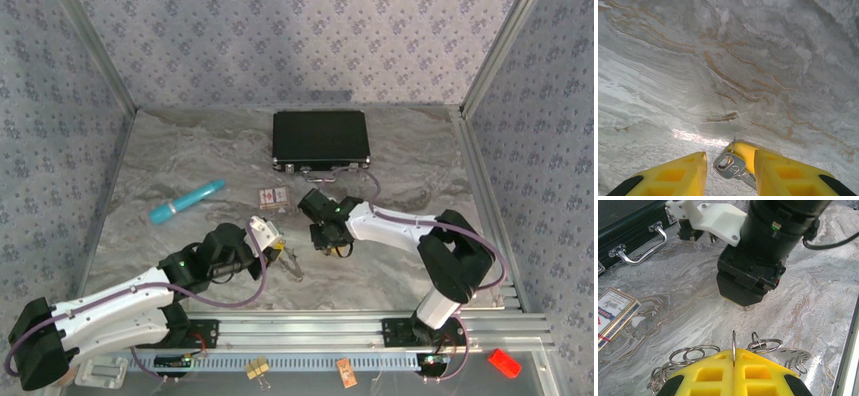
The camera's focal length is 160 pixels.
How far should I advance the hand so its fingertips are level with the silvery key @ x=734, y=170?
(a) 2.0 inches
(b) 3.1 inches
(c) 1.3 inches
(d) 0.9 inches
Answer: (d)
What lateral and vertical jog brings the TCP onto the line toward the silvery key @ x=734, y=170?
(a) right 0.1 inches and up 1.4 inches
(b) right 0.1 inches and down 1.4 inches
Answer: (b)
